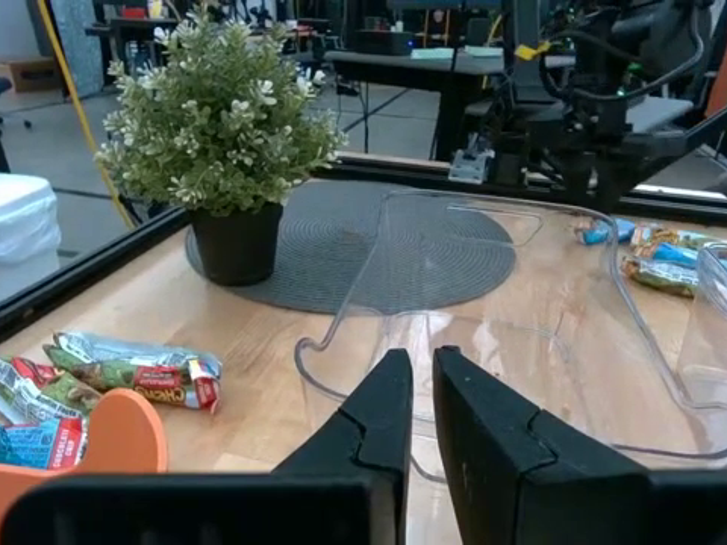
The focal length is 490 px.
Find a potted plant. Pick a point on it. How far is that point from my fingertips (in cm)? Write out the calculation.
Where the fingertips would meet: pixel (417, 363), depth: about 11.0 cm
Potted plant: pixel (221, 141), depth: about 36.5 cm
Forward = object depth - fingertip depth = 36.5 - 11.0 = 25.5 cm
Right of the fingertips: about -12.2 cm
Down from the fingertips: about -12.1 cm
Total distance = sqrt(forward^2 + right^2 + down^2) = sqrt(25.5^2 + (-12.2)^2 + (-12.1)^2) = 30.7 cm
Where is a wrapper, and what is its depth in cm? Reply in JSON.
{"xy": [43, 445], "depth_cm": 25.5}
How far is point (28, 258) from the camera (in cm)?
147.6
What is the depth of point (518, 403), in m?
0.077
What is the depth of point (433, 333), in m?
0.416
